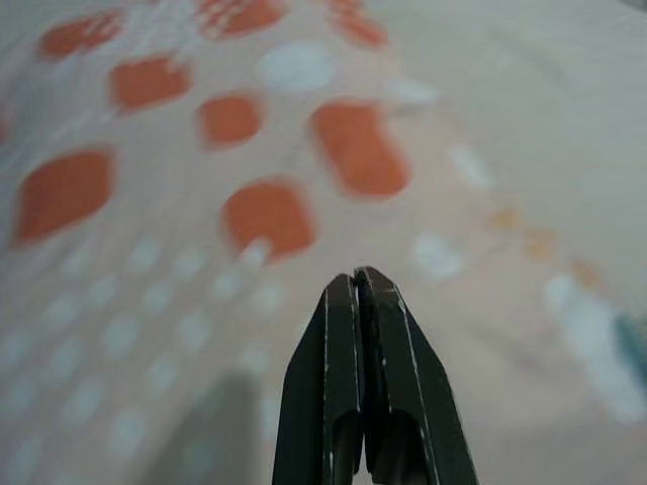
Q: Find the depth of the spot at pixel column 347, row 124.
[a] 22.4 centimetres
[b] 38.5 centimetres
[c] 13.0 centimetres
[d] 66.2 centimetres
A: [a]
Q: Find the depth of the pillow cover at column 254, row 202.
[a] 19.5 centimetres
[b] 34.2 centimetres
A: [a]
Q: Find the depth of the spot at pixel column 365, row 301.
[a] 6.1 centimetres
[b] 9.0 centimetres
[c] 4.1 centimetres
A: [b]
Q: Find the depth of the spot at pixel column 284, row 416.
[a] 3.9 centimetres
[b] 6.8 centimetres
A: [b]
